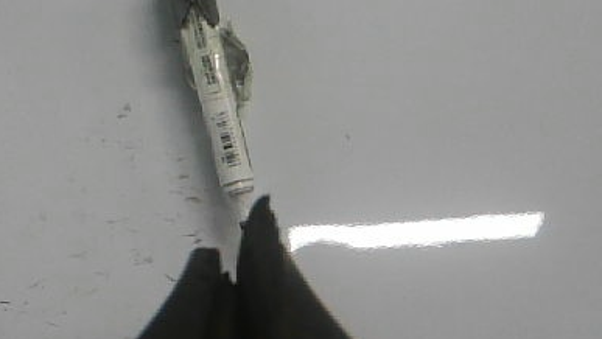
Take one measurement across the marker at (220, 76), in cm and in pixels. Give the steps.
Real size: about 2.7 cm
Endpoints: (190, 84), (247, 70)
Size in pixels = sqrt((247 - 190)^2 + (84 - 70)^2) = 59 px
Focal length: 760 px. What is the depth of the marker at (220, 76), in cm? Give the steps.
Distance from the camera = focal length * real size / size in pixels = 760 * 2.7 / 59 = 34.8 cm
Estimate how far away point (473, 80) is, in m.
0.35
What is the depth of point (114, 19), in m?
0.36
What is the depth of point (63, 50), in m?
0.35
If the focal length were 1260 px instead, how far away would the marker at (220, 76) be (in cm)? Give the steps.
Distance from the camera = focal length * real size / size in pixels = 1260 * 2.7 / 59 = 57.7 cm
